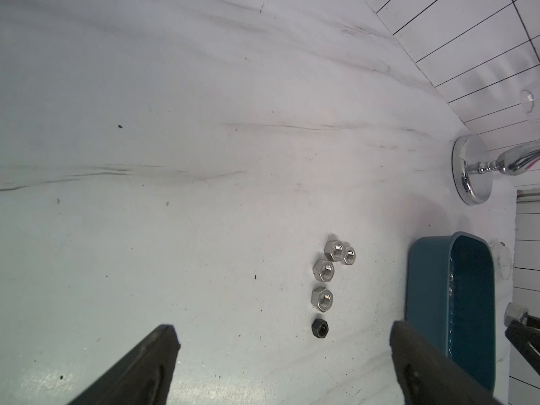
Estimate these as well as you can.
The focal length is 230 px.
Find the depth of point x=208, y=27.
roughly 9.2 in
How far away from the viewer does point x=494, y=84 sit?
roughly 16.9 in
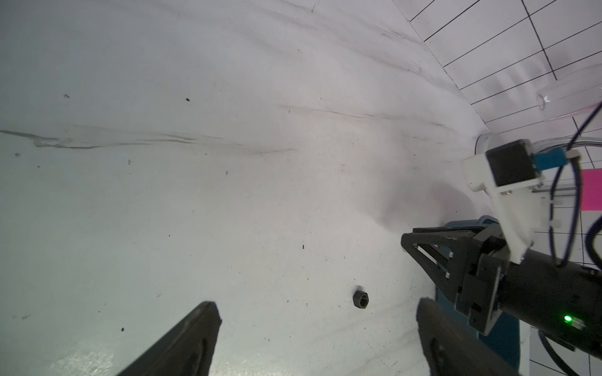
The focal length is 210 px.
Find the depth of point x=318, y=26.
roughly 11.2 in
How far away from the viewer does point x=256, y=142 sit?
roughly 8.8 in
